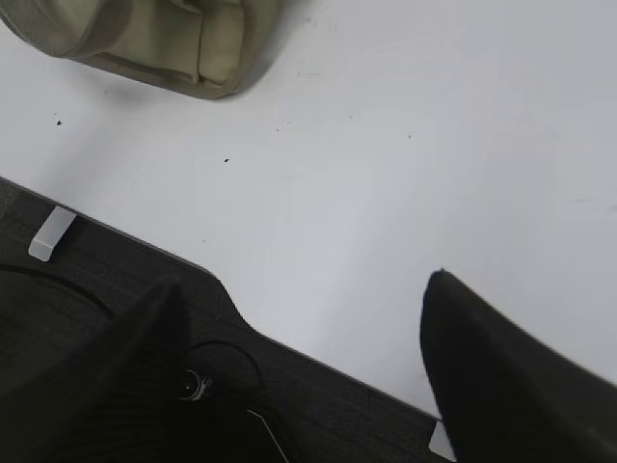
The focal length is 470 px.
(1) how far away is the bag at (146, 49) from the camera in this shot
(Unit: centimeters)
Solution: approximately 36.2 centimeters
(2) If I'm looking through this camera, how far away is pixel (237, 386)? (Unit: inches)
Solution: approximately 39.8 inches
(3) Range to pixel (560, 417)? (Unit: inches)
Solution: approximately 2.5 inches
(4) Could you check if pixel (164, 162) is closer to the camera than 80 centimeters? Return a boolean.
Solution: true
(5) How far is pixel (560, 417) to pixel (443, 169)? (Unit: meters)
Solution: approximately 0.307 meters
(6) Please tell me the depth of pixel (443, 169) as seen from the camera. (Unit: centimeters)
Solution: approximately 35.6 centimeters
